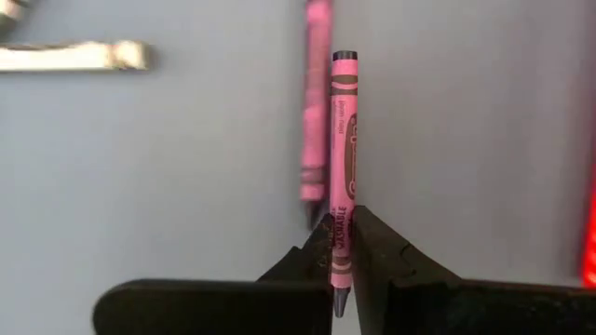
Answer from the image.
Please compute the straight-line distance between the surface at column 567, row 73 and the surface at column 174, row 188. -> approx. 6.0 inches
What is the distance between the camera and the surface at column 567, row 73? -> approx. 4.4 inches
Between the surface at column 577, row 188 and the surface at column 30, row 264, how far is it? -> approx. 8.3 inches
How far from the camera would you say the surface at column 285, row 92 is? -> approx. 4.3 inches
From this vantage point, how far off is the surface at column 174, row 188? -> approx. 4.4 inches
The surface at column 30, row 264 — depth? -> approx. 4.4 inches
